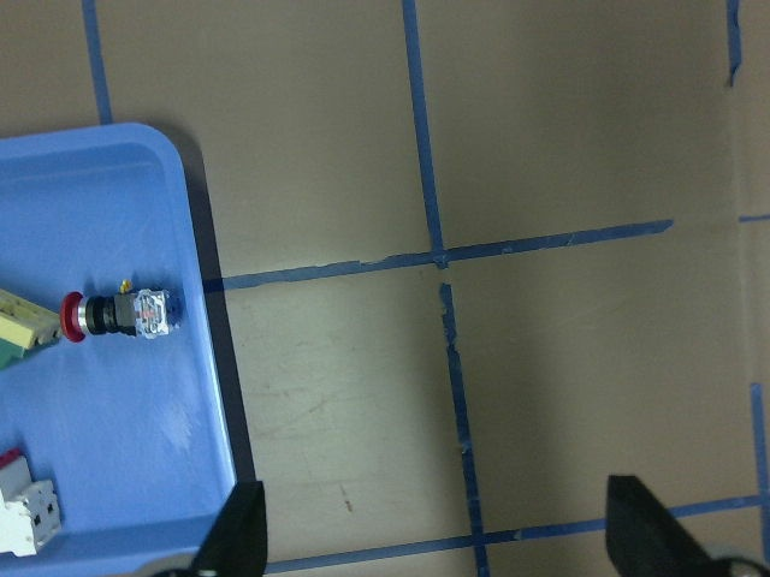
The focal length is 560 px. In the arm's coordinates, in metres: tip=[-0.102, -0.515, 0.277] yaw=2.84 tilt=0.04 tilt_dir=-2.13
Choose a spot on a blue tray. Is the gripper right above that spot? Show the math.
Blue tray: at (113, 415)
Where the gripper would land: (403, 337)
Error right in the picture ≈ -0.233 m
Error up in the picture ≈ -0.058 m
Picture right, in the arm's axes = (cos(yaw), sin(yaw)) = (cos(2.84), sin(2.84)) = (-0.955, 0.297)
Picture up, in the arm's axes = (-sin(yaw), cos(yaw)) = (-0.297, -0.955)
Move = error right × picture right + error up × picture up = -0.233 × (-0.955, 0.297) + (-0.058) × (-0.297, -0.955) = (0.240, -0.014) m
Target = tip + move = (-0.102, -0.515) + (0.240, -0.014) = (0.138, -0.529) m
Distance to move = √(0.240² + (-0.014)²) = 0.240 m
Lined up (within 0.02 m)? 0.240 ≥ 0.02, so no
